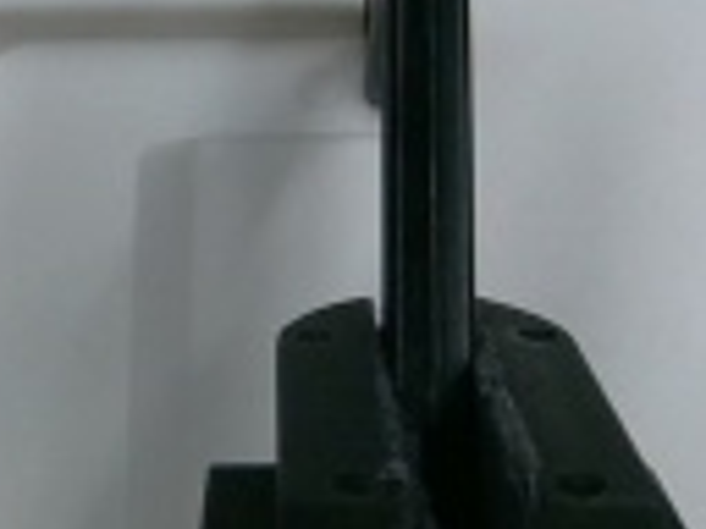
The spot at column 510, row 35 is at a depth of 198 millimetres.
The spot at column 179, row 256 sits 192 millimetres from the camera.
The distance from the camera to the spot at column 63, row 234 exceeds that to the spot at column 328, row 526 by 113 millimetres.
From the spot at column 510, row 35 to the spot at column 328, row 526 it is 134 millimetres.
Straight-line distance, the spot at column 151, row 338 to the spot at column 63, row 234: 23 millimetres.
